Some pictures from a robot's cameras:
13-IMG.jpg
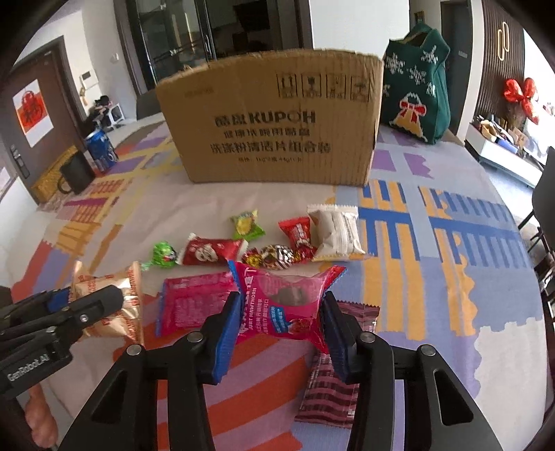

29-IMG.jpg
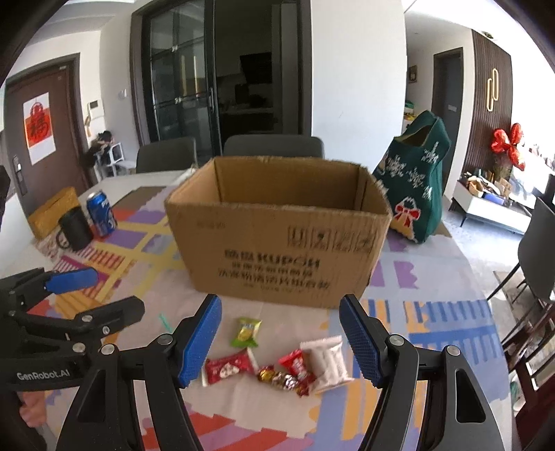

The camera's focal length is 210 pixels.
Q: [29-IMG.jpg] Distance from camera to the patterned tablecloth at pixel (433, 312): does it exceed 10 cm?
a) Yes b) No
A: a
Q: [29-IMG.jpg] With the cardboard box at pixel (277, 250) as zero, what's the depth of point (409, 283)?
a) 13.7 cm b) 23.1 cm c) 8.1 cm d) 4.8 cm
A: c
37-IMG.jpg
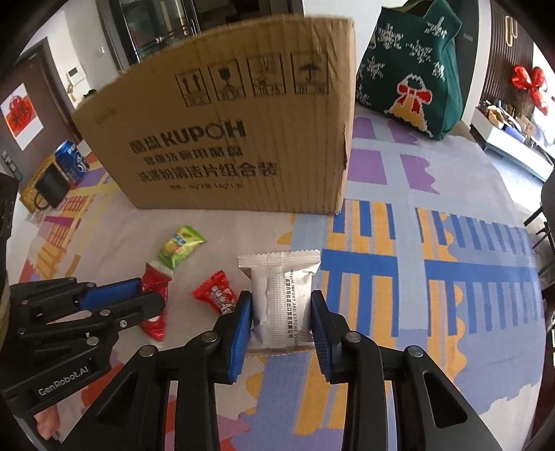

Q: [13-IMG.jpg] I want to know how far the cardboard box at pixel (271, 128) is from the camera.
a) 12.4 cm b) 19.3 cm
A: b
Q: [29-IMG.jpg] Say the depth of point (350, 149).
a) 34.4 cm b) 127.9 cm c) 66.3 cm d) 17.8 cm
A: b
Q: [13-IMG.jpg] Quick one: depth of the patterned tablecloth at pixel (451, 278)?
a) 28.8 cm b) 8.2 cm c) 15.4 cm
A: c
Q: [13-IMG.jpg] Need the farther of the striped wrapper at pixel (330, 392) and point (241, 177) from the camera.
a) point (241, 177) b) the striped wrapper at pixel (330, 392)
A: a
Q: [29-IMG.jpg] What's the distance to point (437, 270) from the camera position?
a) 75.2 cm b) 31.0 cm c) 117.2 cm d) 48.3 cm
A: b
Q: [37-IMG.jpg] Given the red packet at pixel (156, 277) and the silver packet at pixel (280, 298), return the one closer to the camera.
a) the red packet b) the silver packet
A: b
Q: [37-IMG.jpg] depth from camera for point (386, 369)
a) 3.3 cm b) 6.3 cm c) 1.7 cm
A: b
